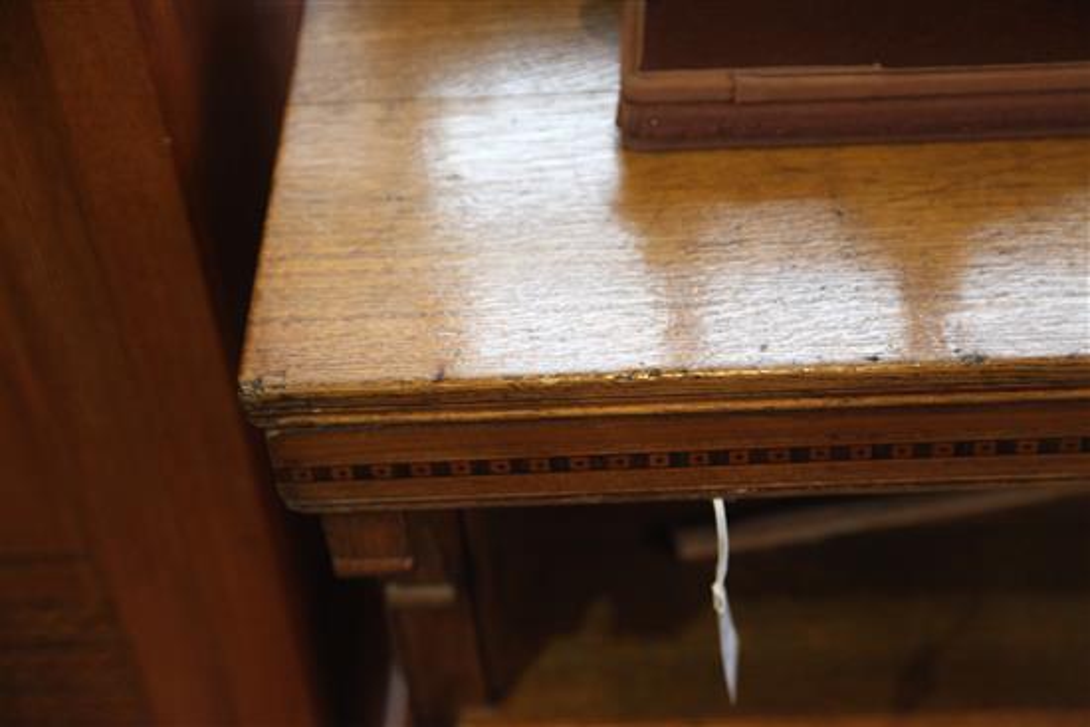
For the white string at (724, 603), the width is 9 millimetres.
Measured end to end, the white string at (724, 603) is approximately 100 millimetres.
